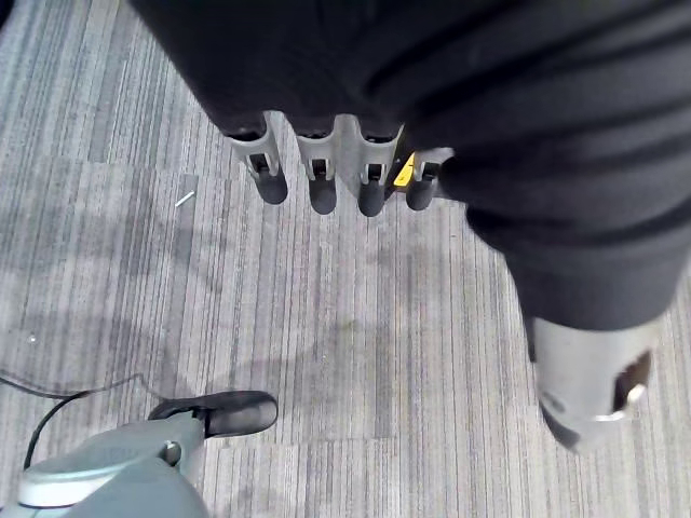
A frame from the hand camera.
[INFO] Distance (the surface at column 87, row 201, the surface at column 59, row 280): 13.9 cm
[INFO] Euclidean distance the surface at column 133, row 294 to the surface at column 464, row 389: 62.4 cm
[INFO] lens-to-surface at column 464, row 389 distance: 66.3 cm
[INFO] the surface at column 59, row 280 camera depth: 55.5 cm
[INFO] viewer distance to the surface at column 148, row 268: 58.1 cm
